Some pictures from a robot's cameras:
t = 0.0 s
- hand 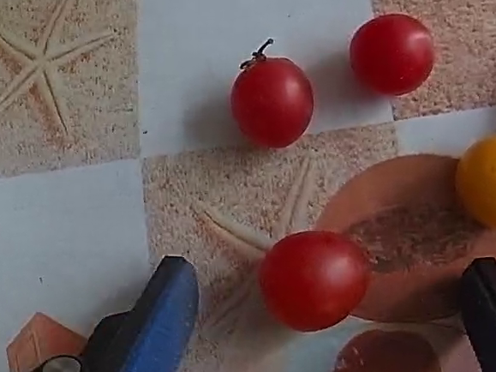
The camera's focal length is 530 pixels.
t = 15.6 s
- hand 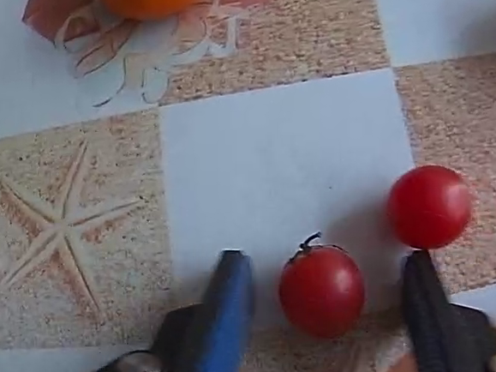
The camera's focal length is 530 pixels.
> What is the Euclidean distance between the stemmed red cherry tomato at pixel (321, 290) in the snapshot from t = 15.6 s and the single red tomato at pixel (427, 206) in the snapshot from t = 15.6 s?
1.2 in
